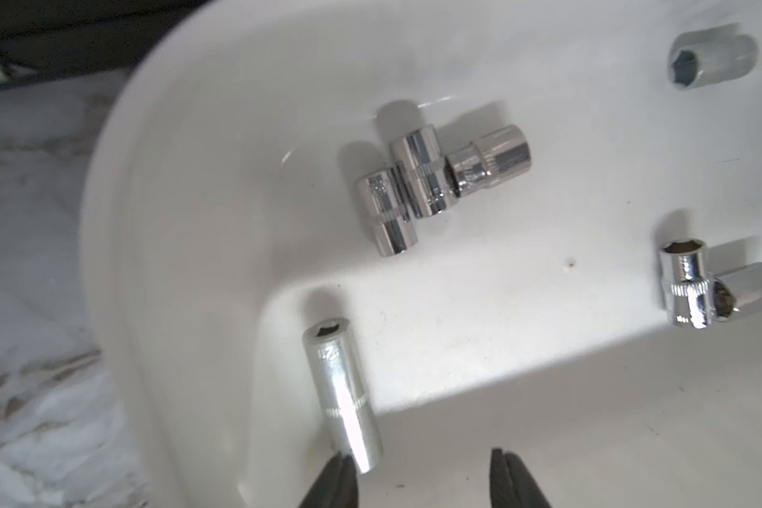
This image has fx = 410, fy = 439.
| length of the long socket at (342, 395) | 5 centimeters |
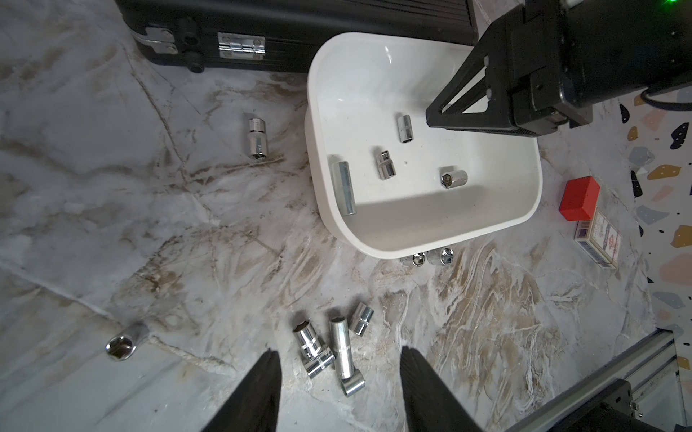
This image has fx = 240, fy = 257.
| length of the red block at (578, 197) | 6 centimeters |
